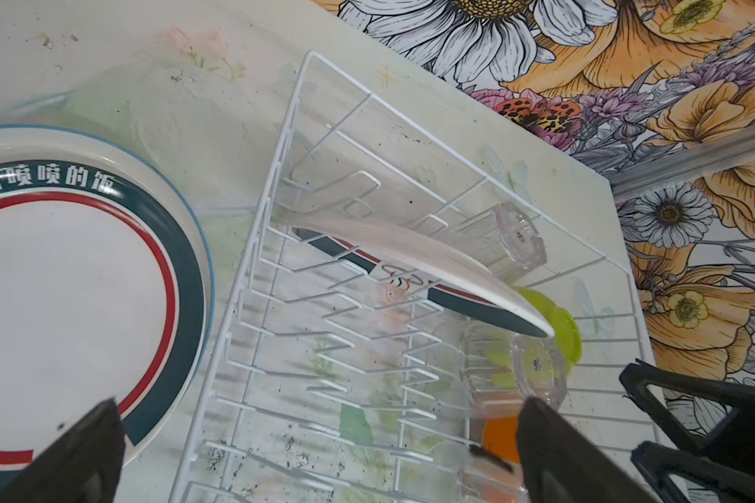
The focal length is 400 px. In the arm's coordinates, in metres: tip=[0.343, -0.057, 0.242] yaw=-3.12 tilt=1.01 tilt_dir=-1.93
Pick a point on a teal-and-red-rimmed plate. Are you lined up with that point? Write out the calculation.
Teal-and-red-rimmed plate: at (25, 309)
Spot straight below the gripper: (155, 410)
Gap right in the picture ≈ -0.081 m
Gap up in the picture ≈ 0.052 m
Picture right, in the arm's axes = (cos(yaw), sin(yaw)) = (cos(-3.12), sin(-3.12)) = (-1.000, -0.022)
Picture up, in the arm's axes = (-sin(yaw), cos(yaw)) = (0.022, -1.000)
Move = gap right × picture right + gap up × picture up = -0.081 × (-1.000, -0.022) + 0.052 × (0.022, -1.000) = (0.082, -0.050) m
Goal = tip + move = (0.343, -0.057) + (0.082, -0.050) = (0.425, -0.107) m
Distance to move = √(0.082² + (-0.050)²) = 0.096 m
Lined up (within 0.02 m)? 0.096 ≥ 0.02, so no
